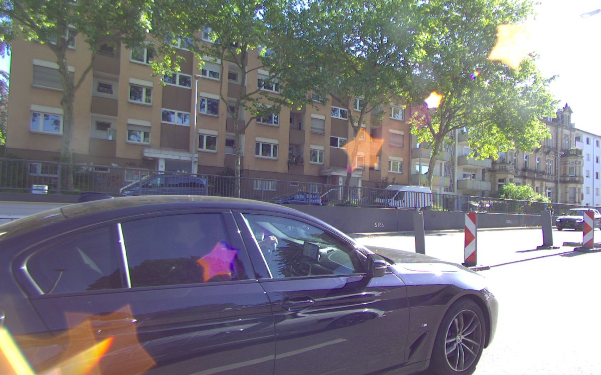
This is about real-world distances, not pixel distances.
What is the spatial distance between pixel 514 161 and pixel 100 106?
50.4m

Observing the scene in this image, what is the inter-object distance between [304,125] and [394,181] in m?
10.9

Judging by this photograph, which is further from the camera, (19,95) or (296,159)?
(296,159)

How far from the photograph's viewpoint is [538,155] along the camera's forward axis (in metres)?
51.8

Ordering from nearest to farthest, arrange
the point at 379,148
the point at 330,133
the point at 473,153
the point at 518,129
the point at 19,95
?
the point at 19,95 < the point at 518,129 < the point at 330,133 < the point at 379,148 < the point at 473,153

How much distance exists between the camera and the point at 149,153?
23277mm

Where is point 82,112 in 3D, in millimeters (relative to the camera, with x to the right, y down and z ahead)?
(-14349, -4718, 23269)

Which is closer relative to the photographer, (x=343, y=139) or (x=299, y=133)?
(x=299, y=133)

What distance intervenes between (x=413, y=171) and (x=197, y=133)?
2303 centimetres

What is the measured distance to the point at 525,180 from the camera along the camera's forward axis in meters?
49.6

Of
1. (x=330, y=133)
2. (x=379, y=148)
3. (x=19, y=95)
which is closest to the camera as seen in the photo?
(x=19, y=95)

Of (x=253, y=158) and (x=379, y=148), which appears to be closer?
(x=253, y=158)

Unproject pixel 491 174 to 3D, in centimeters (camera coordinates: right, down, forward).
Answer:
(2462, -156, 4424)

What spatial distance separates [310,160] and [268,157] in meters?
4.12

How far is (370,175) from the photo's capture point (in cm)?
3508

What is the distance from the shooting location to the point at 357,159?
3479 centimetres

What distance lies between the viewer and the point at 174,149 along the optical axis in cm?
2406

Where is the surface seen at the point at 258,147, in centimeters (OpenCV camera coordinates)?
(-352, -323, 2941)

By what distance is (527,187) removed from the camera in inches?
1625

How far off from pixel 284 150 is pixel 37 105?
56.6 ft

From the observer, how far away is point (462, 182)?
134 feet

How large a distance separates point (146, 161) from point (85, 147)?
3.76 meters

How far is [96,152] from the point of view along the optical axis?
2358cm
